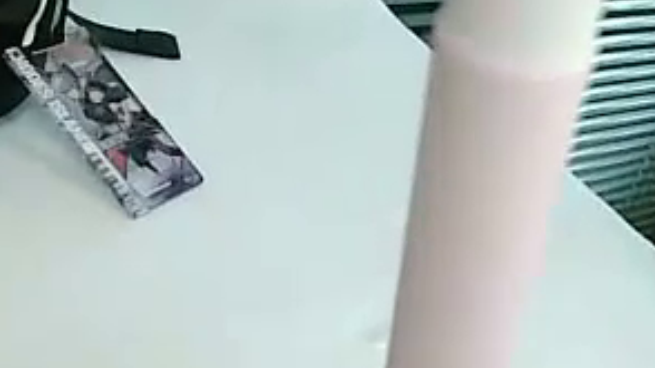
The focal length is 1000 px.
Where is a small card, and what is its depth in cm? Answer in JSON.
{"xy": [70, 76], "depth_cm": 49.1}
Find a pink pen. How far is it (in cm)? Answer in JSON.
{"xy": [506, 68], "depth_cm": 9.2}
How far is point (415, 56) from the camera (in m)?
0.684
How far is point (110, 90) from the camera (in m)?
0.504
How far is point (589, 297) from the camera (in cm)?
53.8
